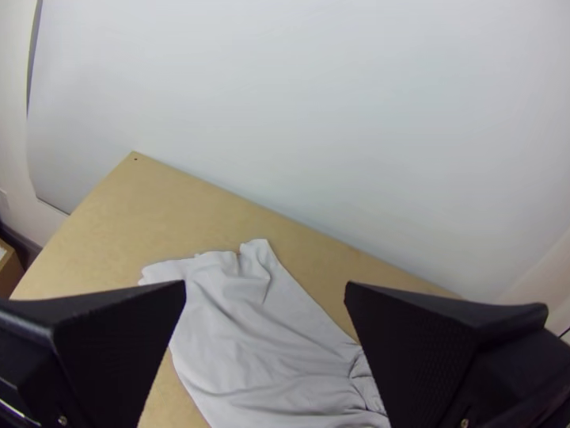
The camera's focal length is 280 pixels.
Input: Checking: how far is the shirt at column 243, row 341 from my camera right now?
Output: Roughly 38.1 centimeters.
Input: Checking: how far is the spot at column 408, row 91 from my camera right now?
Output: Roughly 45.4 centimeters.
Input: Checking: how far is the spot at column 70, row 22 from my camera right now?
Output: Roughly 34.1 centimeters.
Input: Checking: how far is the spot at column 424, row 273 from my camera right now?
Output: Roughly 80.2 centimeters.
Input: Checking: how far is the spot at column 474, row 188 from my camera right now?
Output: Roughly 58.4 centimeters.
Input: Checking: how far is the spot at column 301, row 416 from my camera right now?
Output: Roughly 32.7 centimeters.
